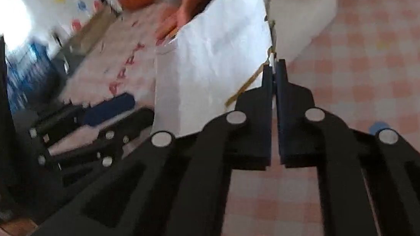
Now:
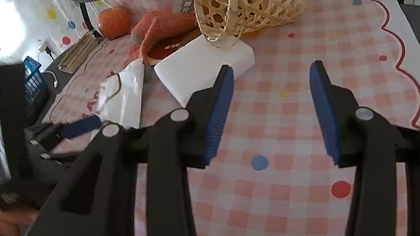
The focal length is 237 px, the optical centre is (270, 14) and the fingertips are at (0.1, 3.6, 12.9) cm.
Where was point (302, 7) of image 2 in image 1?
out of view
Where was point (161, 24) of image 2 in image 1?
out of view
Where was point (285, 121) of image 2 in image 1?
[394, 75]
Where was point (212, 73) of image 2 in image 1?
[294, 26]
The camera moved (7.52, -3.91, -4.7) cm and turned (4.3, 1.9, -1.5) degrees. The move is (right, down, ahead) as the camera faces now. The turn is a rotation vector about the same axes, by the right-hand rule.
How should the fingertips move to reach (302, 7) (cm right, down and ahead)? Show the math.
Same point in image 1: out of view, so can't triangulate
Depth ≈ 33.6 cm
Right of the camera = (x − centre x) × depth ÷ focal length = (302 − 270) × 33.6 ÷ 237 = 4.5 cm
Down from the camera = (y − centre y) × depth ÷ focal length = (7 − 14) × 33.6 ÷ 237 = -1.0 cm
Offset = (right, down, depth) − fingertips = (4.5, -1.0, 33.6) − (0.1, 3.6, 12.9) = (4.4, -4.6, 20.7) cm
Between the fingers? no
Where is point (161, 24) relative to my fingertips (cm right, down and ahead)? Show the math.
Same point in image 1: out of view, so can't triangulate
Depth ≈ 31.6 cm
Right of the camera ≈ -15.7 cm
Down from the camera ≈ 1.5 cm
Offset = (right, down, depth) − fingertips = (-15.7, 1.5, 31.6) − (0.1, 3.6, 12.9) = (-15.8, -2.1, 18.7) cm
Between the fingers? no
